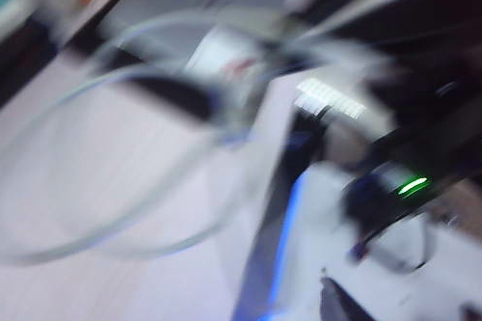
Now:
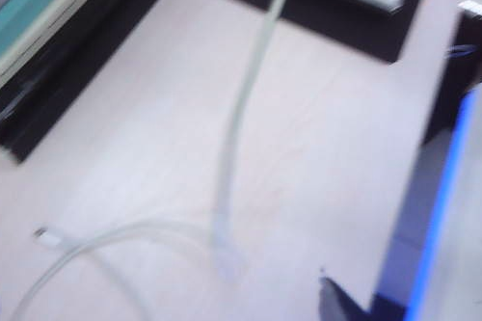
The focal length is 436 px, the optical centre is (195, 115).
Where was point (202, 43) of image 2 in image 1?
[78, 118]
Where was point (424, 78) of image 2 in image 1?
[266, 162]
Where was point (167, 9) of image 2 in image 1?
[45, 83]
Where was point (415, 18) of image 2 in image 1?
[260, 113]
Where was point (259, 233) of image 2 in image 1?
[121, 303]
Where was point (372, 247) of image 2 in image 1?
[222, 311]
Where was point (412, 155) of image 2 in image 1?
[256, 227]
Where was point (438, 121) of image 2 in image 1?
[277, 198]
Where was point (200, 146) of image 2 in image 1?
[69, 216]
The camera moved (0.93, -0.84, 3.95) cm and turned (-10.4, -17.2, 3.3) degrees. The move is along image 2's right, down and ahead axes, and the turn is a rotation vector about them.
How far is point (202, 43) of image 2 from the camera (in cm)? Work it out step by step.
Match in image 1: (78, 118)
Lens distortion: small
Without the rotation = (78, 118) rotated by (10.4, 17.2, -3.3) degrees = (209, 42)
Parallax in x = 209 - 202 = 7 px, too small to triangulate
Estimated depth ≈ 48.1 cm
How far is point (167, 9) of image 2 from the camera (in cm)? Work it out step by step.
Match in image 1: (45, 83)
Lens distortion: small
Without the rotation = (45, 83) rotated by (10.4, 17.2, -3.3) degrees = (176, 10)
Parallax in x = 176 - 167 = 9 px, too small to triangulate
Estimated depth ≈ 50.3 cm
